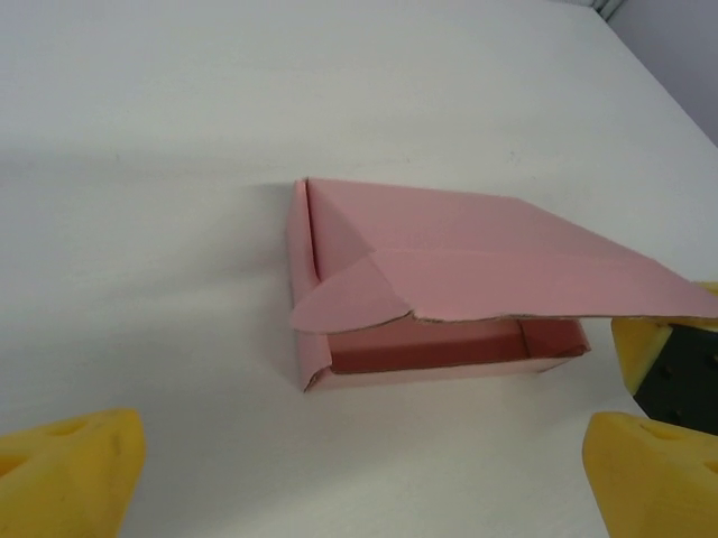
Tell me how far into the scene the surface at (679, 393) sits, measured from the camera. Use centimeters. Tell me briefly. Estimated at 14.6 cm.
For this image, determine the depth of the surface at (351, 154). Use centimeters. Tell me briefly. I'd estimate 31.7 cm.
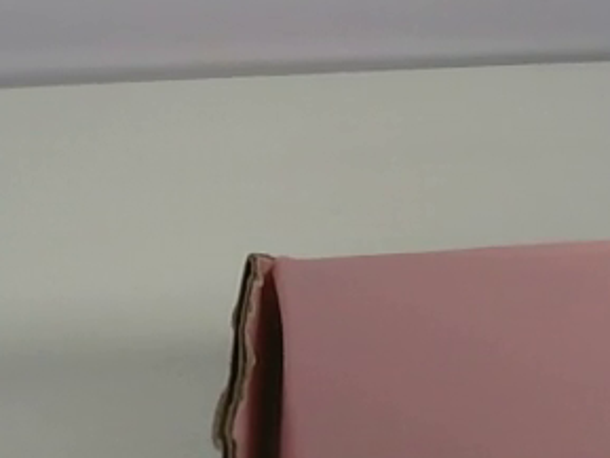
Tell me how far into the scene the surface at (212, 361) sits, measured from the camera. Use centimeters. Tell me briefly. Estimated at 33.2 cm.
For this image, determine the depth of the surface at (488, 210). Use centimeters. Tell me briefly. I'd estimate 42.2 cm.
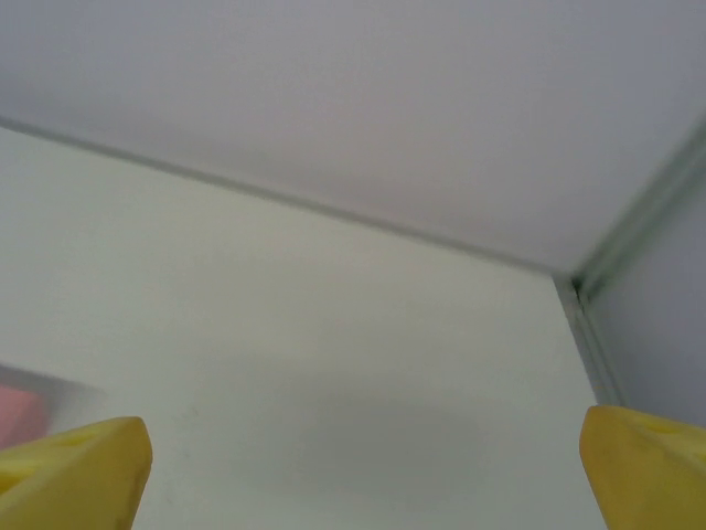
Tell me how far into the scene the surface at (314, 454) sits, measured from the camera. Use centimeters. Tell me briefly. Estimated at 29.1 cm.
For this image, determine the depth of the surface at (428, 108). Use centimeters. Tell me briefly. I'd estimate 42.1 cm.
